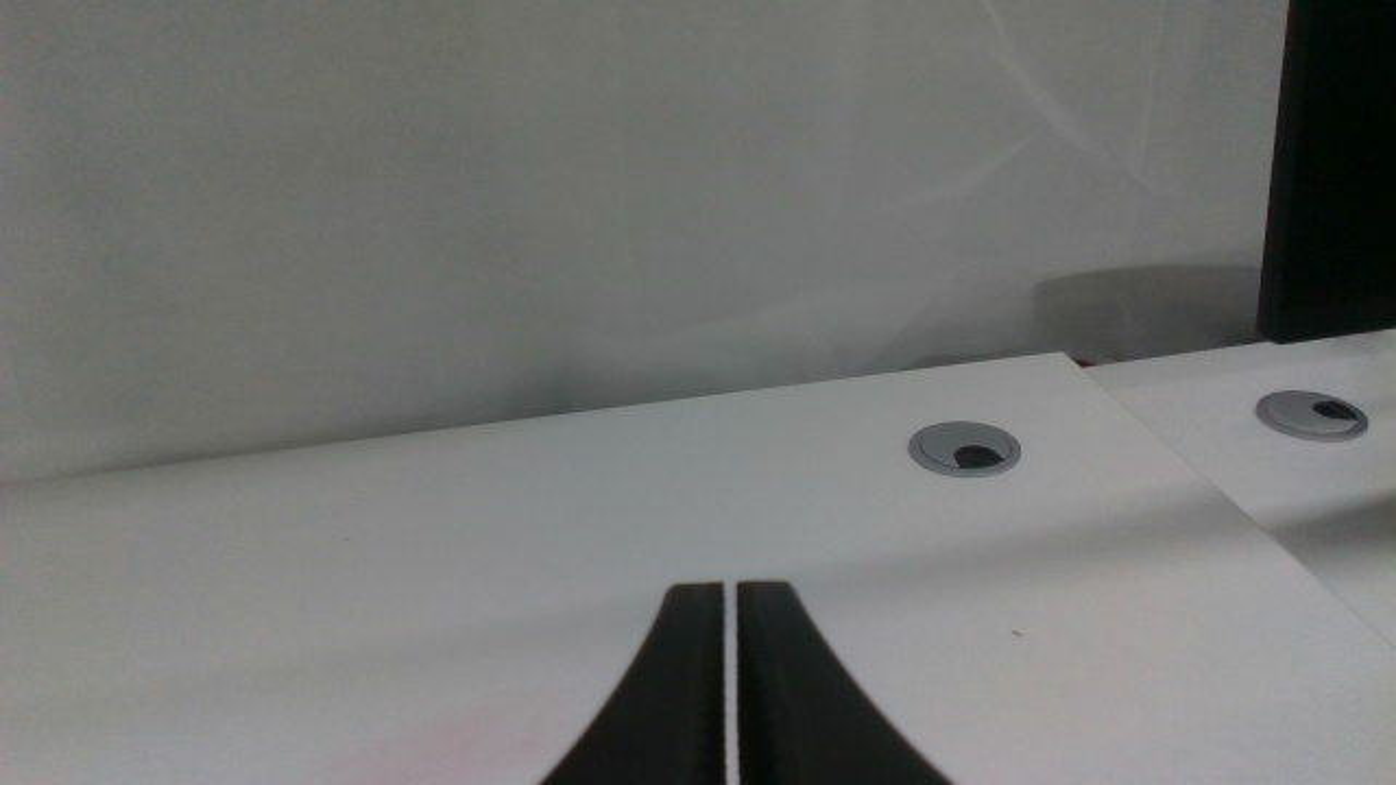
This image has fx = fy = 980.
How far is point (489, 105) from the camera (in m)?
0.52
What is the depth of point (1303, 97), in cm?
36.8
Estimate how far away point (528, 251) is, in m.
0.56
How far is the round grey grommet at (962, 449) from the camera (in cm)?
50.3
